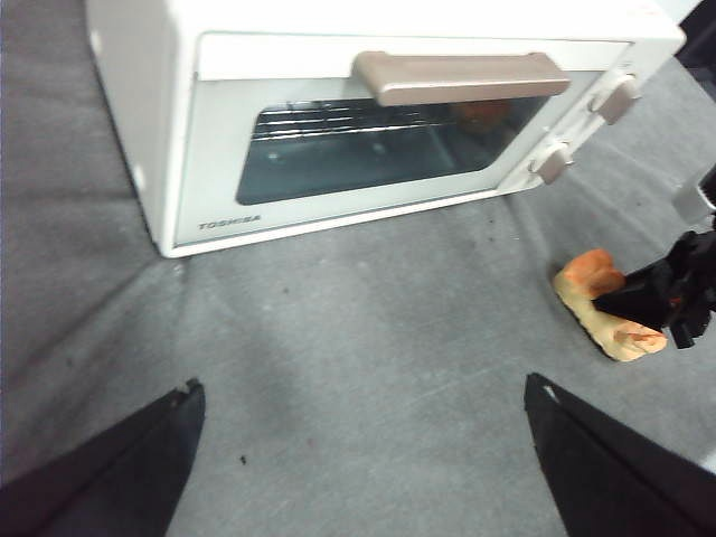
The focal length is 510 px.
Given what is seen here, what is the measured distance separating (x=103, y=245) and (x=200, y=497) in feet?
0.581

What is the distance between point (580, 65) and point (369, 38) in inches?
6.96

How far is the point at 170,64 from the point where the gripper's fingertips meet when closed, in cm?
16.7

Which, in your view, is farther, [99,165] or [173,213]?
[99,165]

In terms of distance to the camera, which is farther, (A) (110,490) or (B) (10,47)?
(B) (10,47)

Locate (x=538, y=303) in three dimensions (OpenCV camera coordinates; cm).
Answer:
(15.9, 3.2, 46.9)

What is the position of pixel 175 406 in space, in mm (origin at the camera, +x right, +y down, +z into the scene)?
(-39, 28, 104)

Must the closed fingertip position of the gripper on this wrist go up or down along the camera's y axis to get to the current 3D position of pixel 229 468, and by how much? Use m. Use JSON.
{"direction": "down", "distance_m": 0.089}

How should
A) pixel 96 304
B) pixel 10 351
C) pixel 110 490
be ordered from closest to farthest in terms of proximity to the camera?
pixel 110 490, pixel 10 351, pixel 96 304

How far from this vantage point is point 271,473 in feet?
1.023

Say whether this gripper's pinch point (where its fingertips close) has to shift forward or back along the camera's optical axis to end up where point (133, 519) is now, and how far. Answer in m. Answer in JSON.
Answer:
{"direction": "back", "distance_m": 0.031}

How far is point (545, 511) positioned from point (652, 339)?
0.171 meters

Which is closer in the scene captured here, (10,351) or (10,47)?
(10,351)

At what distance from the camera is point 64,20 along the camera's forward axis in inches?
17.10

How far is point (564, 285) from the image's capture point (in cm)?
47.3

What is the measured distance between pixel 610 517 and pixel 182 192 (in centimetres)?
25.6

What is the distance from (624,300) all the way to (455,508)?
0.729 ft

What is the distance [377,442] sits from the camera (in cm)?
34.6

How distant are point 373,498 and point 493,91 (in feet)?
0.839

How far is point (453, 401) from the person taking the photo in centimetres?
38.3

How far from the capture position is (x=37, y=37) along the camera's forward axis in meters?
0.416

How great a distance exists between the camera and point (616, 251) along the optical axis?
1.811 feet

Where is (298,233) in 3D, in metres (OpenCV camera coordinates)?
(-0.051, -0.027, 0.380)

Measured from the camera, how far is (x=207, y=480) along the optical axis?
29.7 cm

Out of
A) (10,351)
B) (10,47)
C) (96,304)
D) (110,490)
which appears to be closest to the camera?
(110,490)

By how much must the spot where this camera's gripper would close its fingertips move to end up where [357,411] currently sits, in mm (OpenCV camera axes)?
(-7, 69, 228)

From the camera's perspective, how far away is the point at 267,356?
34.8cm
